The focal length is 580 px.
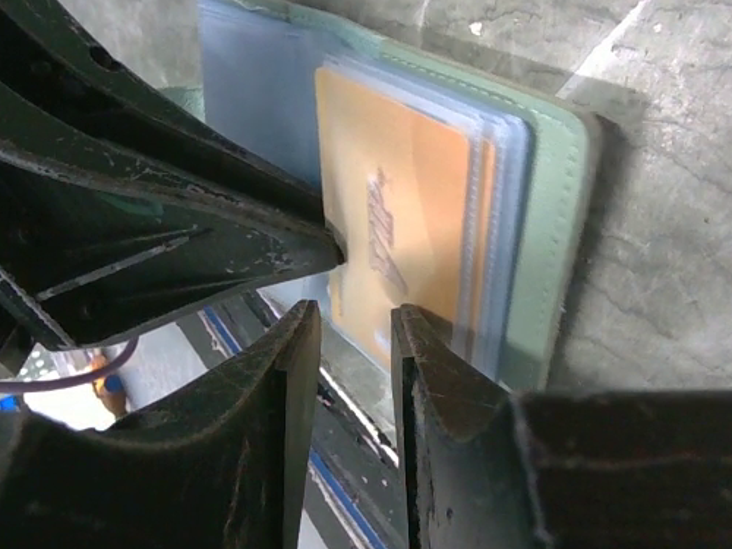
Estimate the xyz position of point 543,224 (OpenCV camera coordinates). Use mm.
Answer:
(34, -10, 111)

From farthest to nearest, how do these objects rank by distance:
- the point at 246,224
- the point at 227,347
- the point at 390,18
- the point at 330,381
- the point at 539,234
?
1. the point at 227,347
2. the point at 330,381
3. the point at 246,224
4. the point at 390,18
5. the point at 539,234

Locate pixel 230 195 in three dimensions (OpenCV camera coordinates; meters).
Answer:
(-0.035, -0.021, 0.151)

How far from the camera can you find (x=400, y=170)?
0.427 feet

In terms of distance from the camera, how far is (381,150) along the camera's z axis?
13.3cm

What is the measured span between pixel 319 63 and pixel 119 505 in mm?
128

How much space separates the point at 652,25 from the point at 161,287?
0.140m

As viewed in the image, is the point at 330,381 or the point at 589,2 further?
the point at 330,381

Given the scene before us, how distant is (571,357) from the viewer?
12.7cm

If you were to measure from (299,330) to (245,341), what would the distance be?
0.181m

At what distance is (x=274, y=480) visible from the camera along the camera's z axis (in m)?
0.093

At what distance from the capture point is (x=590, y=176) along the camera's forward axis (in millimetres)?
102

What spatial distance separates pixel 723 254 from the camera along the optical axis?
9.2 centimetres

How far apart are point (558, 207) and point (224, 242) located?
91mm

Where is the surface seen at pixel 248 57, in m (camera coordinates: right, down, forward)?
(-0.036, -0.066, 0.173)

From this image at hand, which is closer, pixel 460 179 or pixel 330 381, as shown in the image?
pixel 460 179

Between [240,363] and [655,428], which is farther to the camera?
[240,363]

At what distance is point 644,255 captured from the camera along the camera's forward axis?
4.08 inches

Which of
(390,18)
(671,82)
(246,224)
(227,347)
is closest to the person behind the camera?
(671,82)

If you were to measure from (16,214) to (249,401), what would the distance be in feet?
0.327

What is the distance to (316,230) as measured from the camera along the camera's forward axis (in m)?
0.161

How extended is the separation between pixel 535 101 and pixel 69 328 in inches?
5.41

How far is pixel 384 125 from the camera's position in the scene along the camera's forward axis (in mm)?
128
